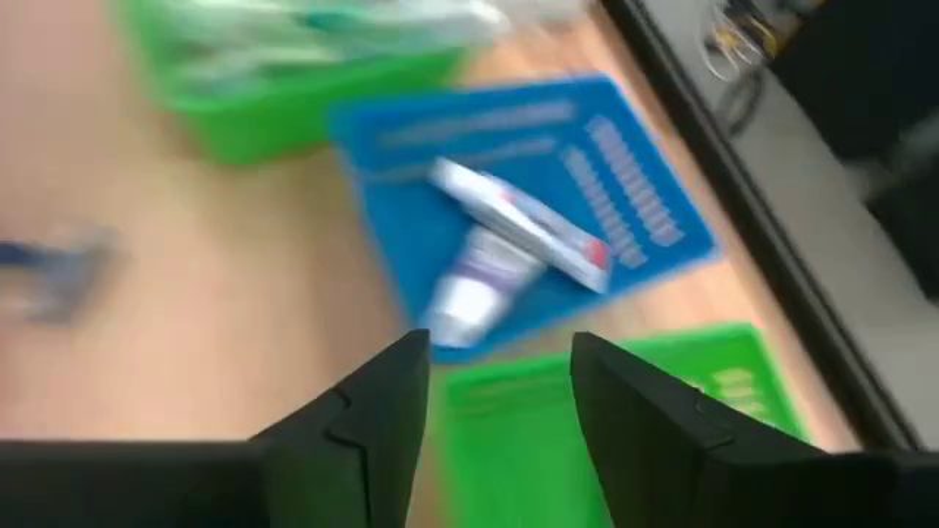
What is the distance between the camera and the blue bin located at (552,134) in centimeters? Format: JSON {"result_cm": 26.7}
How far is the green bin located at (517,467) from me, looking through this camera in centimeters? Format: JSON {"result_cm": 20.7}
What is the depth value of the toothpaste tube located at (501,206) in centimeters? Format: JSON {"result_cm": 24.1}
Let me know the length of the toothpaste tube located at (501,206). (in centimeters) Format: JSON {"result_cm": 11.1}
